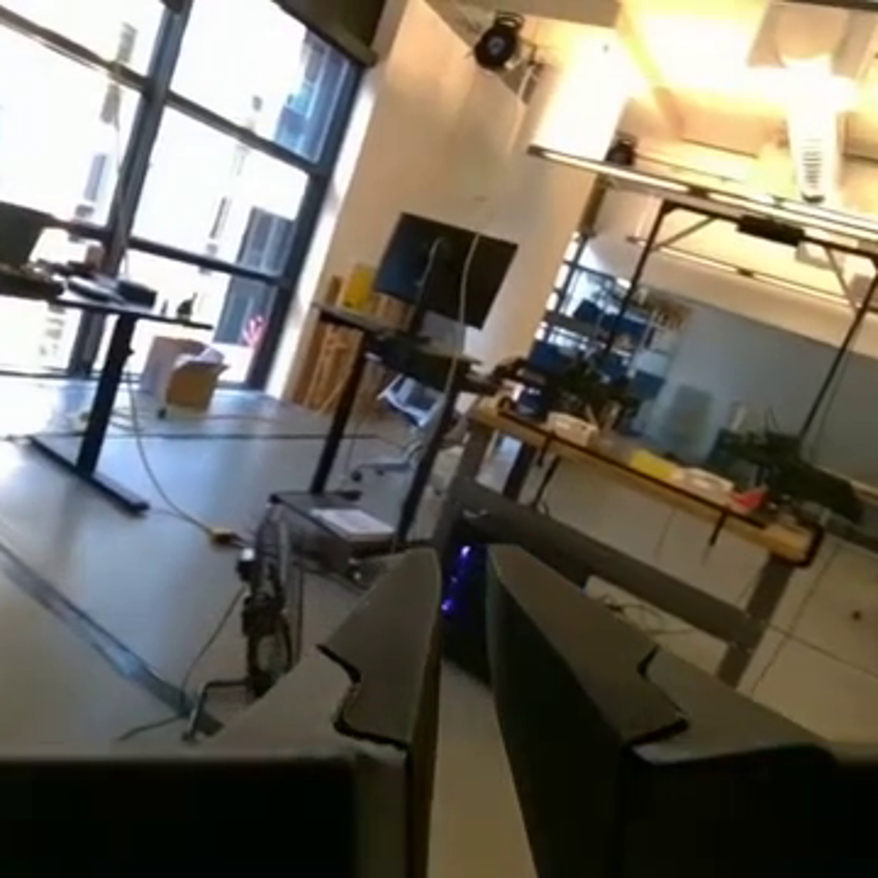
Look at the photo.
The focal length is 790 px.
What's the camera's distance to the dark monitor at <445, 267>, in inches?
123 in.
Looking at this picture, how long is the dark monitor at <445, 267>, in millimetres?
513 mm.
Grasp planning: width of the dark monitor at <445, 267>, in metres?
0.33 m.
